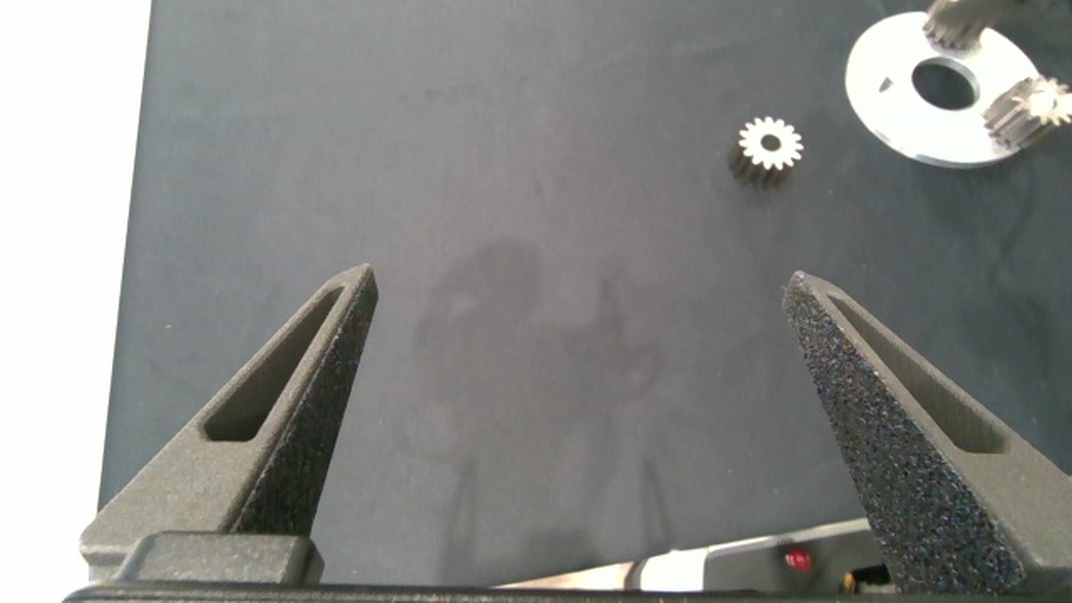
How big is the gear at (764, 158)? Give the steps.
True size ≈ 4.5 cm
Edge pixels: (757, 184), (777, 120)
Size in pixels = √((777 − 757)² + (184 − 120)²) = 67 px
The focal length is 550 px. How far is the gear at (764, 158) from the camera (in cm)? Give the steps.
Depth = focal length × true size / size in pixels = 550 × 4.5 / 67 = 36.9 cm
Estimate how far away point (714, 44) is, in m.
0.43
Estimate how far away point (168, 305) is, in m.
0.36
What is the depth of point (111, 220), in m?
0.38
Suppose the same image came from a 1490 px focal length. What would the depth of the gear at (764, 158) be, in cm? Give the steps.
Depth = focal length × true size / size in pixels = 1490 × 4.5 / 67 = 100.1 cm
